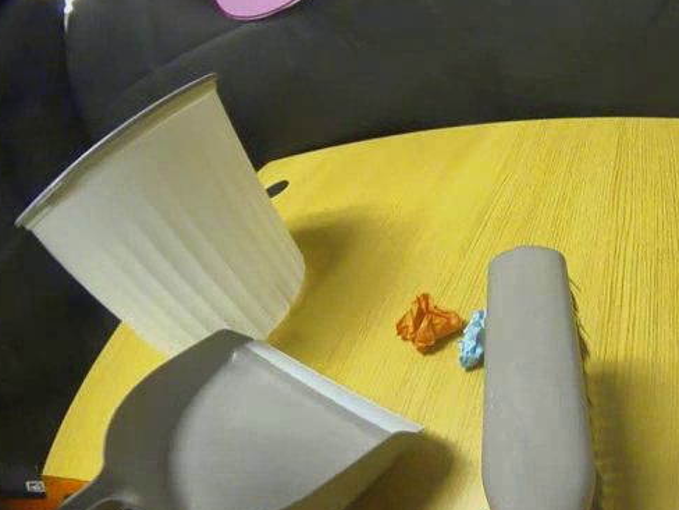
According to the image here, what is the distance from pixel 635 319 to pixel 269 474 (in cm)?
26.4

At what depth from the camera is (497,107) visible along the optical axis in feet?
2.012

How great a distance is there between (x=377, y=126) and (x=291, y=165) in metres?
0.154

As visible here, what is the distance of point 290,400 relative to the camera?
0.315 m

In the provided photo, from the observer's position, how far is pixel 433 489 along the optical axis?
8.50 inches

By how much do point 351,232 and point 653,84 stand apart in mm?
437

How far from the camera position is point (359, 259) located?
16.90 inches

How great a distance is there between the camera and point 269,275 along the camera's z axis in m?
0.389

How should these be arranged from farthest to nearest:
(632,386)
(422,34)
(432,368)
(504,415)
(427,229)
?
(422,34)
(427,229)
(432,368)
(632,386)
(504,415)

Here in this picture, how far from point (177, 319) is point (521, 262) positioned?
28.6 centimetres

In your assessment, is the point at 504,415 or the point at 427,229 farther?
the point at 427,229

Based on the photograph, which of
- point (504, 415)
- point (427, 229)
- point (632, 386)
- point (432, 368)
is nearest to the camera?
point (504, 415)

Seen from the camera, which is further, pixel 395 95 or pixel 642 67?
pixel 395 95

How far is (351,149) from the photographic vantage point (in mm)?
692

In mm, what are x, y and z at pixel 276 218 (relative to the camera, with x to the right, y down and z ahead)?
(-59, -40, 417)

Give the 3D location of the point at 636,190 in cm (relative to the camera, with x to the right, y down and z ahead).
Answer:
(25.0, -8.0, 34.4)

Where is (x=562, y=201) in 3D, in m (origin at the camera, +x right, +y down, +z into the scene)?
(0.190, -0.061, 0.372)

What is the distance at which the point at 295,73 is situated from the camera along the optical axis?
71.5 cm

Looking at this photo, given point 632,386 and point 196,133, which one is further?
point 196,133

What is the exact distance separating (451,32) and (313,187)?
30.0cm

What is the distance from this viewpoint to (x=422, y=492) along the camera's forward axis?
0.218 metres

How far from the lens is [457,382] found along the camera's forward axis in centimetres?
26.7

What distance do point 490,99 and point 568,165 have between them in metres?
0.245
